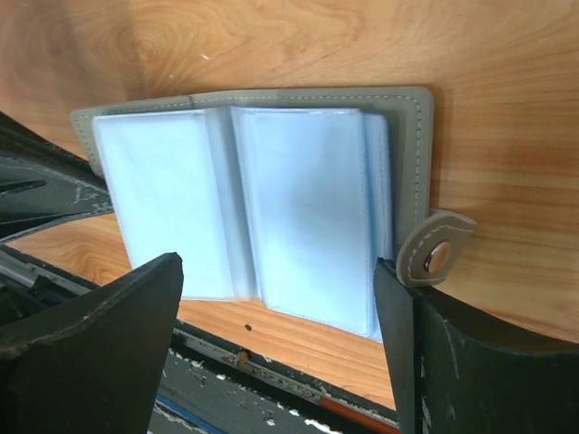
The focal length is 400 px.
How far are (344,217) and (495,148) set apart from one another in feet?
0.180

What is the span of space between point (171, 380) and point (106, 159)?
20.2 centimetres

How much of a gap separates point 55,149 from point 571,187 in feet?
0.679

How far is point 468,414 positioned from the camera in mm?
68

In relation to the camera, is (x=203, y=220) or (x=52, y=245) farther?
(x=52, y=245)

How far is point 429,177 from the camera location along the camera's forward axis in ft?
0.437

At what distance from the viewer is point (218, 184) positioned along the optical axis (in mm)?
171

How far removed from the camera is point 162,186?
17.9 cm

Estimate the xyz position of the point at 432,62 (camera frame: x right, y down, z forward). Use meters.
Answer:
(0.044, -0.047, 0.121)

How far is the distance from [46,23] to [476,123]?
23.9 centimetres

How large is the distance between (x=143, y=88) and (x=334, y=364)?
0.551 feet

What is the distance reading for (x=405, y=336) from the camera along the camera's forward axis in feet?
0.346

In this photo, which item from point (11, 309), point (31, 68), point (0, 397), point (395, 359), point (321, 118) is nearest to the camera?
point (0, 397)

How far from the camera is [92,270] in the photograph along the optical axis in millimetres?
318

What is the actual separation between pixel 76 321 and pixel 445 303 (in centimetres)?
8.4

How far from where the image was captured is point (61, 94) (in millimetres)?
246

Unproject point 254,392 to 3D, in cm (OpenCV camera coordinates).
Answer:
(-2.2, 11.1, 25.1)

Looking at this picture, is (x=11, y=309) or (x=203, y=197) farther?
(x=11, y=309)

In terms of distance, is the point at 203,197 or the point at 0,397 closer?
the point at 0,397

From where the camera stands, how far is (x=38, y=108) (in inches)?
10.56

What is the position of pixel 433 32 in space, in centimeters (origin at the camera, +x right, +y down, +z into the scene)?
(4.3, -5.5, 11.8)

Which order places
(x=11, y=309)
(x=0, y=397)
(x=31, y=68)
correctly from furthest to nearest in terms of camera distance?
1. (x=11, y=309)
2. (x=31, y=68)
3. (x=0, y=397)

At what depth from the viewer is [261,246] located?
176 millimetres
